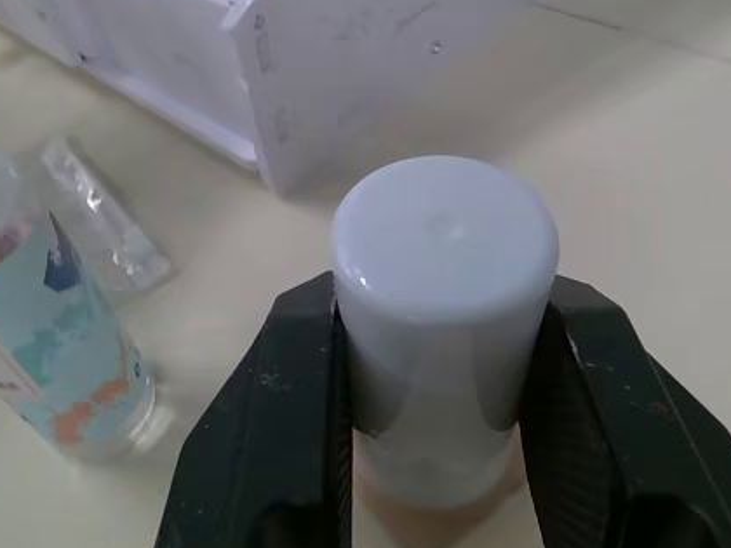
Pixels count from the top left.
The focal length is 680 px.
1. Compute the depth of the beige bottle at (x=446, y=322) in camera coordinates.
approximately 6.9 centimeters
2. Checking: how far is the beige bottle at (x=446, y=322) from pixel (x=336, y=127)?
approximately 15.7 centimeters
3. Estimate depth: pixel (x=455, y=200).
approximately 7.8 centimeters
